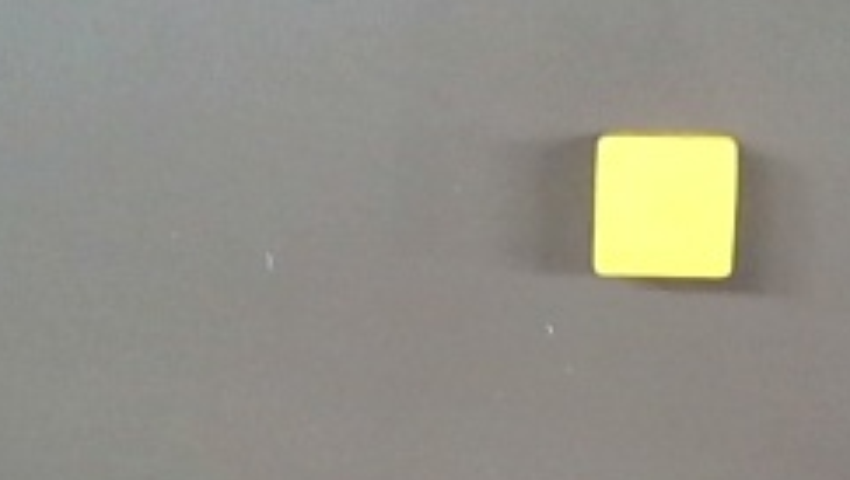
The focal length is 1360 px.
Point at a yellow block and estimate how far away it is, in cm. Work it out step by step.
Pixel: (662, 180)
Edge pixels: (664, 134), (664, 278)
Span in pixels = 278 − 134 = 144 px
Real span ≈ 5.0 cm
Distance from the camera = focal length × real span ÷ span in pixels = 1360 × 5.0 ÷ 144 = 47.2 cm
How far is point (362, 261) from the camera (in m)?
0.544
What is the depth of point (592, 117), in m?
0.525
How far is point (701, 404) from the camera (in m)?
0.549
